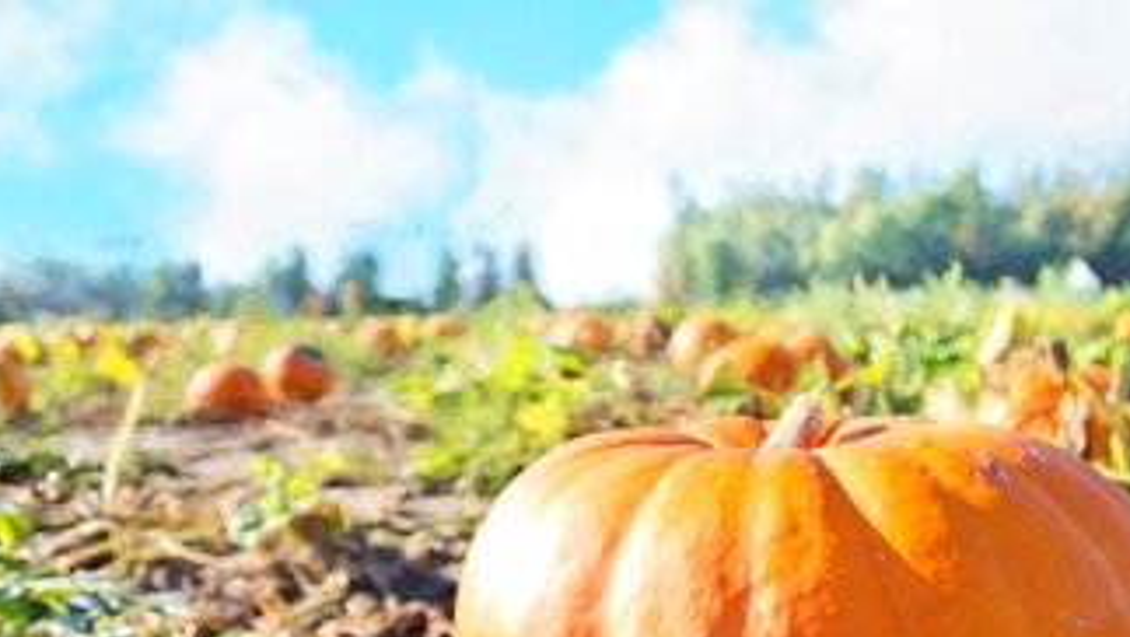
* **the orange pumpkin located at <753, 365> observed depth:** 4232 mm
